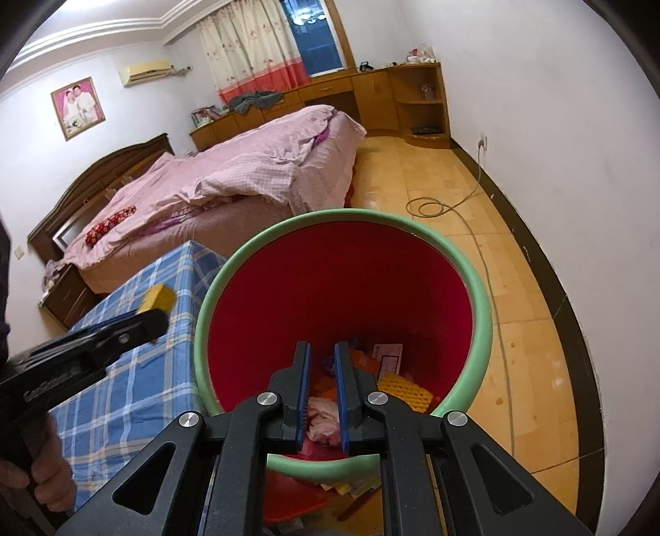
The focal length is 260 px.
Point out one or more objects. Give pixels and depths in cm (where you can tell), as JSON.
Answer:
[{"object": "cable", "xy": [428, 206]}, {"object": "bin", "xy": [483, 314], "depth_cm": 13.9}, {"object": "pink-covered bed", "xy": [246, 173], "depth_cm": 71.9}]

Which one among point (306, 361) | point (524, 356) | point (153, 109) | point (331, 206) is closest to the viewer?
point (306, 361)

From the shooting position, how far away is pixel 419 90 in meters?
1.86

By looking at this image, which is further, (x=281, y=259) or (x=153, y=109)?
(x=153, y=109)

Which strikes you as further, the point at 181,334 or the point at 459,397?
the point at 181,334

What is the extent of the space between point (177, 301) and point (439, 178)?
167.5 centimetres

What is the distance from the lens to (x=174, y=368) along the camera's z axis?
0.20 metres

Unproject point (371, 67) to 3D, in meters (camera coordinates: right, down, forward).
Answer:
(0.497, -2.351, 2.288)

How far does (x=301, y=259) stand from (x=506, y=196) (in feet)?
3.88

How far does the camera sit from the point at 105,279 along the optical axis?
3.829 feet

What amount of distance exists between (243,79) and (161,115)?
1.16m

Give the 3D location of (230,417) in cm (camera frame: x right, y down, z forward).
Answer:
(-3.2, 4.8, 6.8)

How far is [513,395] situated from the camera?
51.1 centimetres

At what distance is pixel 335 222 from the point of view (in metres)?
0.27

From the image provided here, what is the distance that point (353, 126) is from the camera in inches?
76.57

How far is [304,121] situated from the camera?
1.30m

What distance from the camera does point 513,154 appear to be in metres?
0.82

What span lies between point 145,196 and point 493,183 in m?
2.36
